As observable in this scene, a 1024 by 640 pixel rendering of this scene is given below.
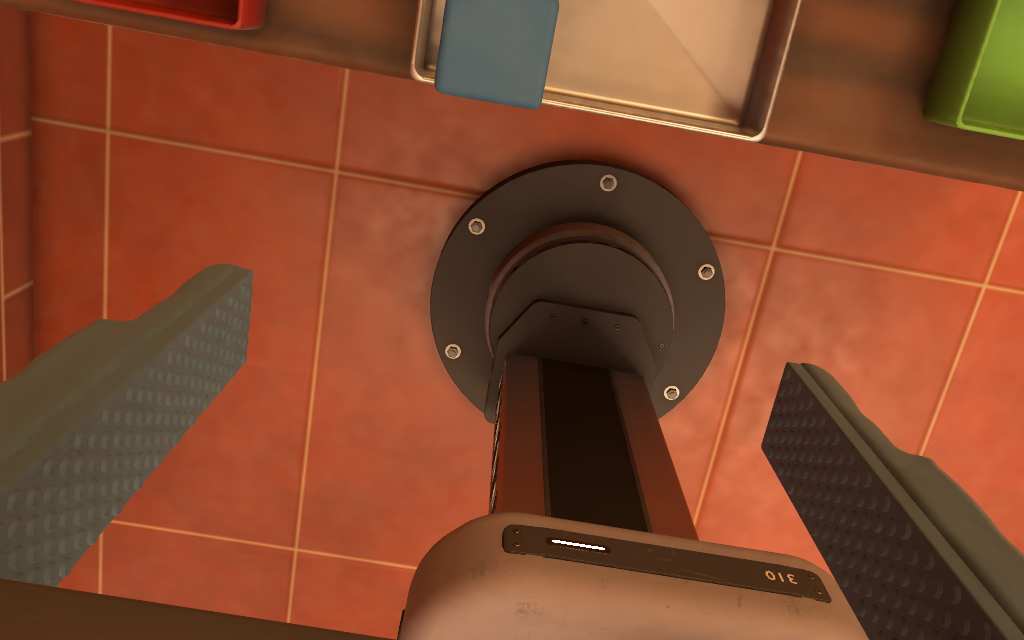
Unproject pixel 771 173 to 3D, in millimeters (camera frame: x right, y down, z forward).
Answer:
(412, -233, 1354)

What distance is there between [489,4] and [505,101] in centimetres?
5.0

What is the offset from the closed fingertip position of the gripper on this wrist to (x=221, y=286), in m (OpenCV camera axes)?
(-0.064, -0.017, -0.022)

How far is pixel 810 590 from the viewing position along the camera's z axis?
475 mm

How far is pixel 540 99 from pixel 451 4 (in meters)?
0.07

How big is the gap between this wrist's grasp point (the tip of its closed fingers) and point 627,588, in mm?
283

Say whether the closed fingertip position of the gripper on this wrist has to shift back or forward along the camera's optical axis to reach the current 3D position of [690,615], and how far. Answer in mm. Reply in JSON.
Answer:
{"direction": "forward", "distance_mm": 239}

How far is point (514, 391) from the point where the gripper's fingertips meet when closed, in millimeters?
957

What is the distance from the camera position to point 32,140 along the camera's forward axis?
1.35 metres

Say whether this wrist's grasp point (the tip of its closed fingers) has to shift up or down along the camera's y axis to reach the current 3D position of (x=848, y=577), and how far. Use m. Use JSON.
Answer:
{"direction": "down", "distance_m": 0.038}

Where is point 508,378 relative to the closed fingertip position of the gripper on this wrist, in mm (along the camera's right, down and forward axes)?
(-6, 72, 992)

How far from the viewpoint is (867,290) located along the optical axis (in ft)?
4.65

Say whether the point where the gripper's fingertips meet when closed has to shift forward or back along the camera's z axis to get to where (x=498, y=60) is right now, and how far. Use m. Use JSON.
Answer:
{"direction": "forward", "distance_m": 0.250}

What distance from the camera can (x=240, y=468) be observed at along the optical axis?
5.053 feet

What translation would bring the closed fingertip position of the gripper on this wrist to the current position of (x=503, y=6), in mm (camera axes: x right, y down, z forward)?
(-5, -175, 241)

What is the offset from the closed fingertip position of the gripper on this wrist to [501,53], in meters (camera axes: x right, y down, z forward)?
(-0.006, -0.153, 0.249)

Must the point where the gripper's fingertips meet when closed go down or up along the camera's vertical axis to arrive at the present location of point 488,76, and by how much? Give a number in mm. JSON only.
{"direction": "up", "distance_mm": 142}

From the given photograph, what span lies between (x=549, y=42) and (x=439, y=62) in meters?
0.06

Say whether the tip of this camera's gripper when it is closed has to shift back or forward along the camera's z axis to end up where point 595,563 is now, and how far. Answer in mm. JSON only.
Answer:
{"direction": "forward", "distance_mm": 255}

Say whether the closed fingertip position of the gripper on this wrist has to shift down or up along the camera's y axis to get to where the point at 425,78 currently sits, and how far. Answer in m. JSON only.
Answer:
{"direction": "up", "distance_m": 0.154}
